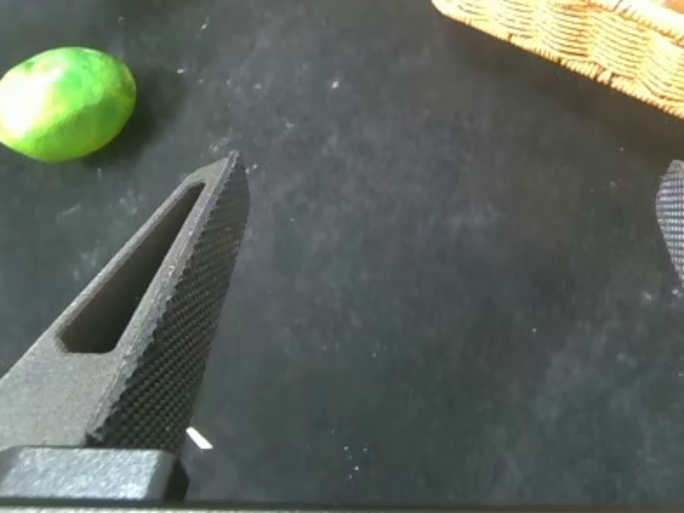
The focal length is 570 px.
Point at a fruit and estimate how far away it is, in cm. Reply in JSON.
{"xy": [63, 103], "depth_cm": 32.7}
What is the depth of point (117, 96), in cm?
34.6
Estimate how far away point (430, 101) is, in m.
0.326
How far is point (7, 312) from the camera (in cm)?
34.0
